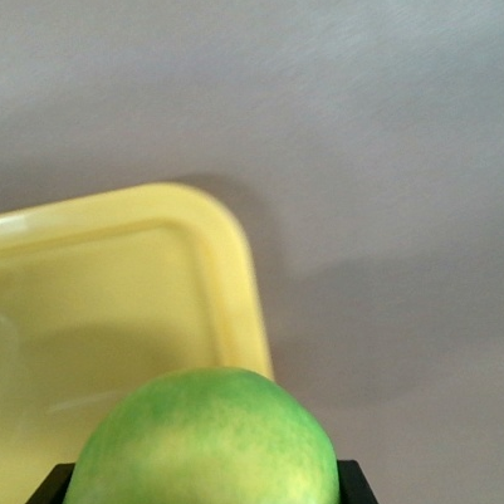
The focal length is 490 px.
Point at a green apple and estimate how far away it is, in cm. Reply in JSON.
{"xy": [204, 492], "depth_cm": 10.9}
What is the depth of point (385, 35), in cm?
20.8
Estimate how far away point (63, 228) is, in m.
0.207
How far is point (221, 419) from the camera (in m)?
0.121
